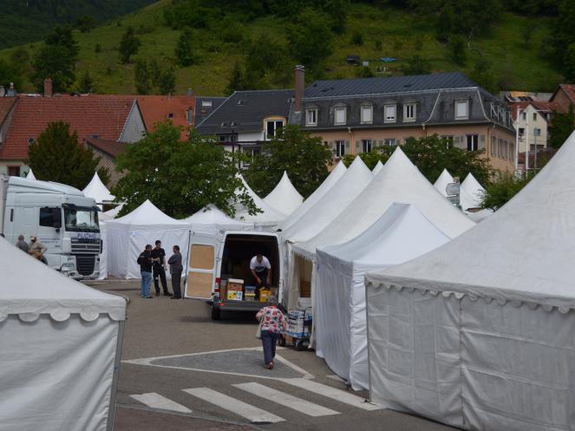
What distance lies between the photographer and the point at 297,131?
63.8 m

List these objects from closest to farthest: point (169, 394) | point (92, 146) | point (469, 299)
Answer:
1. point (469, 299)
2. point (169, 394)
3. point (92, 146)

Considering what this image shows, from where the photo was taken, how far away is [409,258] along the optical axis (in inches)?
621

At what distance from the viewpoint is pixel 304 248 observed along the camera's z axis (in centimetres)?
2169

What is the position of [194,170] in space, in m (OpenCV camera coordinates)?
(-3.92, -1.91, 41.32)

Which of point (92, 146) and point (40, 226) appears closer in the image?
point (40, 226)

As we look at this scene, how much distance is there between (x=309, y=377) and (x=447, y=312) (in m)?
4.49

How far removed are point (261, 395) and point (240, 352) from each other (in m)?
4.35

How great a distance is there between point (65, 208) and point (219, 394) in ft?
72.2

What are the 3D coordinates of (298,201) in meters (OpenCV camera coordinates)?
(0.57, -0.70, 49.62)

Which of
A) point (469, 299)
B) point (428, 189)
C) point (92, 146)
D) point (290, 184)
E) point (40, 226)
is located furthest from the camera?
point (92, 146)

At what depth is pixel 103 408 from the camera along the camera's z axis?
8904 mm

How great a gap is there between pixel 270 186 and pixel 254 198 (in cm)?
1928

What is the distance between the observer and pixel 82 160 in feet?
214

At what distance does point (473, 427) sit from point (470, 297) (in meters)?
1.62

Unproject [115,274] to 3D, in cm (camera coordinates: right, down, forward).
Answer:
(-715, 246, 4074)

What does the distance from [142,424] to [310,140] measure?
173 ft

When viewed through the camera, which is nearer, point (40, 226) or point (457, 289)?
point (457, 289)

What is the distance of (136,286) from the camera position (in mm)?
36174

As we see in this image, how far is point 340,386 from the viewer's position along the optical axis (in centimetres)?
1570

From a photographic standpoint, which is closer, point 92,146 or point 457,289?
point 457,289

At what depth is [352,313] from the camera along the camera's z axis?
15.5m

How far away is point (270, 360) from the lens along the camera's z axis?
17.0m
